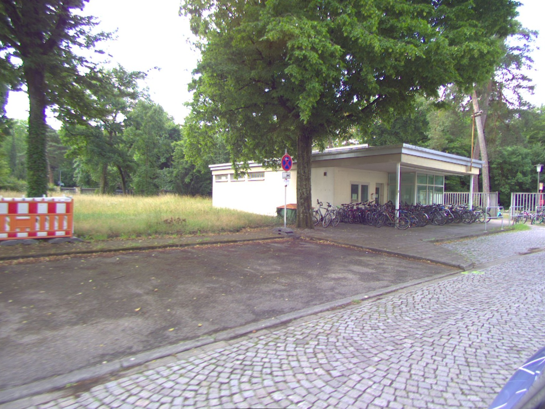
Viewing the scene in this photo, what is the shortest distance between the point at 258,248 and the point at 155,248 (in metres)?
2.75

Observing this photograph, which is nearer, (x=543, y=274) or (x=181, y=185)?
(x=543, y=274)

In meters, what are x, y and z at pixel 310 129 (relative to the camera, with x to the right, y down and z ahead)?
(1.50, -2.90, 13.60)

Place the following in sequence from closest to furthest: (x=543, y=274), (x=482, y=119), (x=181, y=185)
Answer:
1. (x=543, y=274)
2. (x=482, y=119)
3. (x=181, y=185)

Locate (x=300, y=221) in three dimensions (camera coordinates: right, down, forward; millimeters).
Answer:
(1135, 666, 13700)

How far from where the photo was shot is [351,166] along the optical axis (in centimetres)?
1959

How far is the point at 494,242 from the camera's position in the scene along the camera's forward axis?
13.5 metres

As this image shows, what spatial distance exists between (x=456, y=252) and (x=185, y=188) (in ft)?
147

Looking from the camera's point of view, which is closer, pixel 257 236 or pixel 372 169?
pixel 257 236

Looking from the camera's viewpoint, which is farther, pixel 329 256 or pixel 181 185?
pixel 181 185

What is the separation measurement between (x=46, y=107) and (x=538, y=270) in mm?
12815

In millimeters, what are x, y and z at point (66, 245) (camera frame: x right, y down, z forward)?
(-5056, 961, 8094)

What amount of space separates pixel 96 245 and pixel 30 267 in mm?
1874

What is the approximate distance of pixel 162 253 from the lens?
26.8ft

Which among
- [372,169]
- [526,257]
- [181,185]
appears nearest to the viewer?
[526,257]

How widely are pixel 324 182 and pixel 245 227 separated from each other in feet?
24.9

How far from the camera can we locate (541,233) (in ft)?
56.2

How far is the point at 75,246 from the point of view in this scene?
801 centimetres

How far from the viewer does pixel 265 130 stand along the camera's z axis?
19.8m

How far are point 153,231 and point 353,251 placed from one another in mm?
6091

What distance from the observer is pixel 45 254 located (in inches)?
282

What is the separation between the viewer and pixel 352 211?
60.3ft

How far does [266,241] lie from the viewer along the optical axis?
35.6ft
